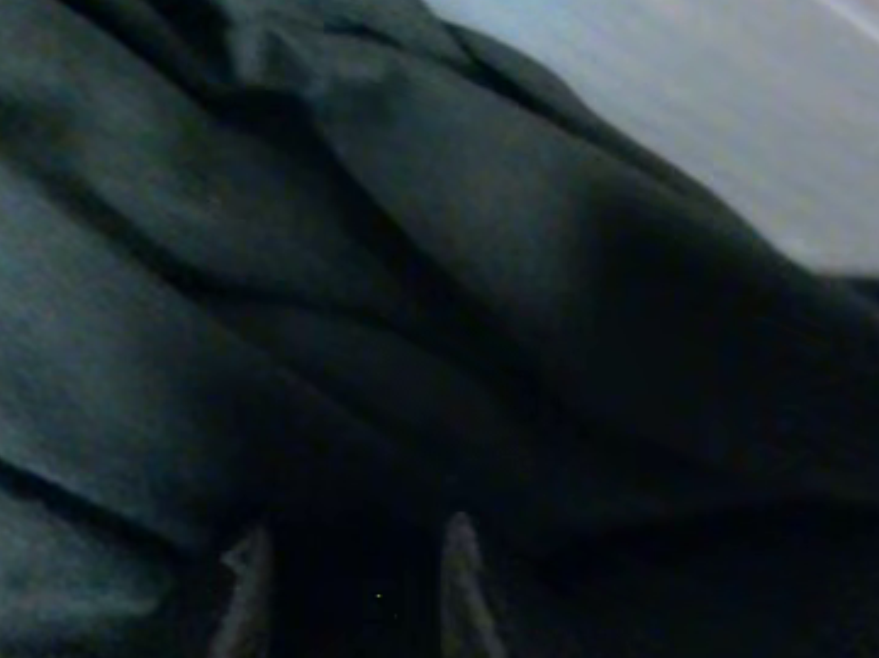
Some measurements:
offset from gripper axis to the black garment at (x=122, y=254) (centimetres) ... 3.7 to the left; 2.4 up
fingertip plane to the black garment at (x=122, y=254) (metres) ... 0.043
